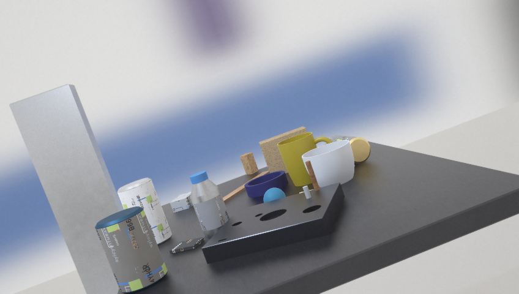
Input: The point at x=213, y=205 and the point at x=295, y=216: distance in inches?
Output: 7.5
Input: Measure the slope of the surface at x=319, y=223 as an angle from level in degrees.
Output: 90
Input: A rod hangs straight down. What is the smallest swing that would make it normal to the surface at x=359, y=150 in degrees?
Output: 90
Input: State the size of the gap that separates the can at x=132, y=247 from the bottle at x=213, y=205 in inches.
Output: 4.6
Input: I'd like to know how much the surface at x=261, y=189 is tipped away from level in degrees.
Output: 90
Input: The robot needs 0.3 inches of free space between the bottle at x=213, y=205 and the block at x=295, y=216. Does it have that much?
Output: yes
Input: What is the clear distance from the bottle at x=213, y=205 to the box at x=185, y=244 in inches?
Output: 0.2
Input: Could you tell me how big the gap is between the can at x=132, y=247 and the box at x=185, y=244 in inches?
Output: 2.9
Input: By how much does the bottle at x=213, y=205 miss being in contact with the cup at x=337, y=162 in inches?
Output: 6.5
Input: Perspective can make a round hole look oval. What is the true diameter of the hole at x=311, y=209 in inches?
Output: 1.1
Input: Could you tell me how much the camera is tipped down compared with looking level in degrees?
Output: 7
